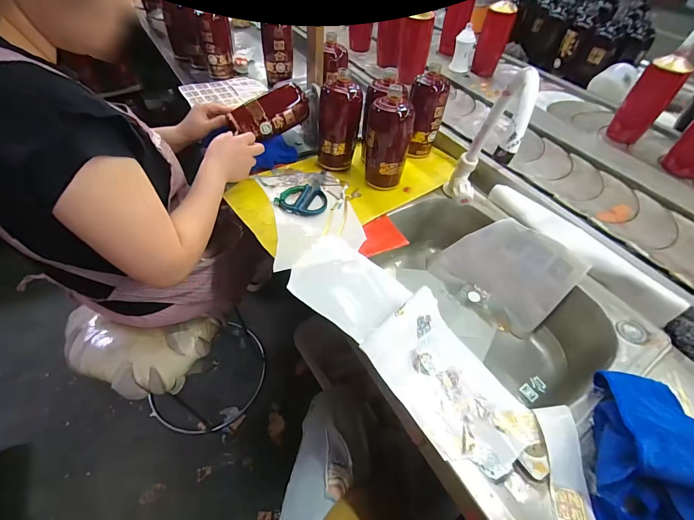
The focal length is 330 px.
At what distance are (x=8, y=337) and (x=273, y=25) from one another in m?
1.245

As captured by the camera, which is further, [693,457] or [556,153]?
[556,153]

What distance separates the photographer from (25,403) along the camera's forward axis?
3.286 ft

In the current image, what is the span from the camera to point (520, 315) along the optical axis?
0.663 metres

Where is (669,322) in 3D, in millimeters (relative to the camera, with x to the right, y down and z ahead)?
(507, 98, 520)

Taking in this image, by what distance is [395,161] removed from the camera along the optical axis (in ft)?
2.134

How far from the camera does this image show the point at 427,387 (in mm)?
437

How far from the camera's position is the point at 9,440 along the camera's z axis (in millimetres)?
938

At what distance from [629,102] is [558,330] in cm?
60.9

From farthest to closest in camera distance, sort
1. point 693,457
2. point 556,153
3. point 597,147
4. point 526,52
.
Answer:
point 526,52 → point 597,147 → point 556,153 → point 693,457

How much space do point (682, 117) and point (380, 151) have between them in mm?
801

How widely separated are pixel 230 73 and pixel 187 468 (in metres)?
1.186

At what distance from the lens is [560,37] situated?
3.396 feet

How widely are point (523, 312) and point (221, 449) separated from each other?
935 millimetres

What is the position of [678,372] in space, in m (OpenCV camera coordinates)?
(0.491, 0.167, 0.490)

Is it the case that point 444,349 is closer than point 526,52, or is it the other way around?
point 444,349

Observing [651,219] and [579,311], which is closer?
[579,311]

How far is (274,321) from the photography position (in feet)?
4.102

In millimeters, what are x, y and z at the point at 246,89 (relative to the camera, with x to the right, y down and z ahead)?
(-289, -491, 953)

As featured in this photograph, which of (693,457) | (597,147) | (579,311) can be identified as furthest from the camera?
(597,147)

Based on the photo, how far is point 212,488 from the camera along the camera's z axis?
0.942 m

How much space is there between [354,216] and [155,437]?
3.083ft

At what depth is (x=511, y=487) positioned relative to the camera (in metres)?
0.374
